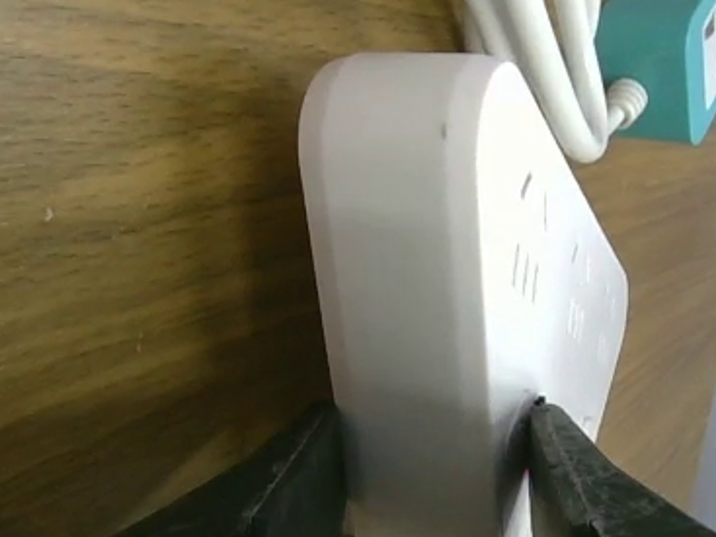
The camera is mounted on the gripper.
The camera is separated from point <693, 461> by 20 inches.
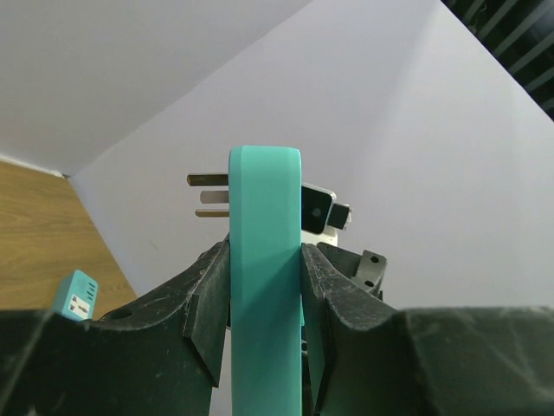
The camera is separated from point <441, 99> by 30 inches.
